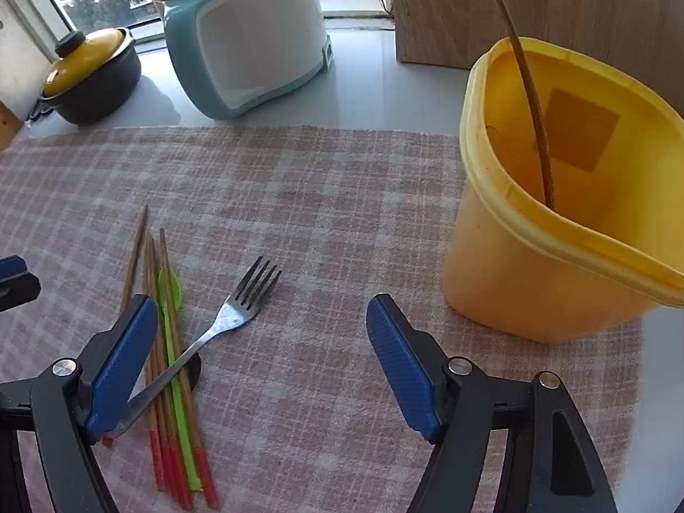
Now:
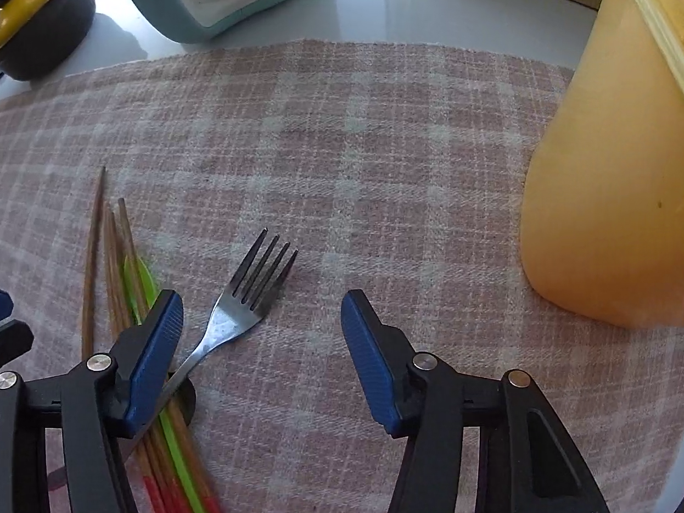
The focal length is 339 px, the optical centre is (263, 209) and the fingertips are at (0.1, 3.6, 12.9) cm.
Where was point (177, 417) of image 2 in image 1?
[185, 383]
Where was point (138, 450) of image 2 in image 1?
[149, 409]
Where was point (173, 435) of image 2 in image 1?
[180, 396]
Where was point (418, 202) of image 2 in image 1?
[368, 245]
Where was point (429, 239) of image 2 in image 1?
[373, 269]
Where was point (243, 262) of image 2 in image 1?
[243, 278]
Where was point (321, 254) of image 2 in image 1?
[298, 276]
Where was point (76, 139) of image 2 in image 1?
[123, 181]
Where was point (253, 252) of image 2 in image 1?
[251, 272]
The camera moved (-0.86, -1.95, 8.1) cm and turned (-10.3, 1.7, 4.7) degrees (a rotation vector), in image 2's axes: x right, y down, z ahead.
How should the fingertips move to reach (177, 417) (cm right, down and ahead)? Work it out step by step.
In image 1: (185, 383)
Lens distortion: too large to triangulate
Depth ~ 14.3 cm
Right of the camera ~ -4.3 cm
Down from the camera ~ 10.5 cm
From the fingertips = (right, down, depth) - fingertips = (-4.3, 10.5, 14.3) - (0.1, 3.6, 12.9) = (-4.4, 6.9, 1.4) cm
Would closing now pinch that exact spot? no
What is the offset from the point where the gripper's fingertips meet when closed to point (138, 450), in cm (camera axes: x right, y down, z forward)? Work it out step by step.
In image 1: (149, 409)
Lens distortion: too large to triangulate
Depth ~ 14.1 cm
Right of the camera ~ -6.8 cm
Down from the camera ~ 13.2 cm
From the fingertips = (right, down, depth) - fingertips = (-6.8, 13.2, 14.1) - (0.1, 3.6, 12.9) = (-6.9, 9.6, 1.2) cm
Would closing now pinch that exact spot? no
